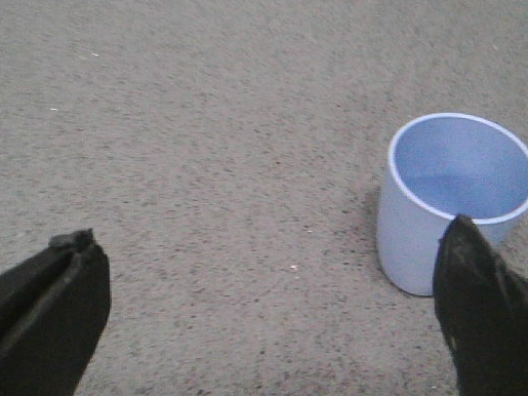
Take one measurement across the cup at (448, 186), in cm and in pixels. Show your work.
Physical size: about 9.9 cm
Opposite edges: (378, 239), (516, 136)
Size in pixels = sqrt((516 - 378)^2 + (239 - 136)^2) = 172 px
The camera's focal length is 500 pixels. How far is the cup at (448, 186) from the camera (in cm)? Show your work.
Depth = focal length * physical size / size in pixels = 500 * 9.9 / 172 = 28.8 cm
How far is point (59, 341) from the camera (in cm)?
8.3
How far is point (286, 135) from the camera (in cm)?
42.9
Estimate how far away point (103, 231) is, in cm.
36.2
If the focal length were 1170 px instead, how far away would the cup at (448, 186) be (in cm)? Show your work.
Depth = focal length * physical size / size in pixels = 1170 * 9.9 / 172 = 67.3 cm
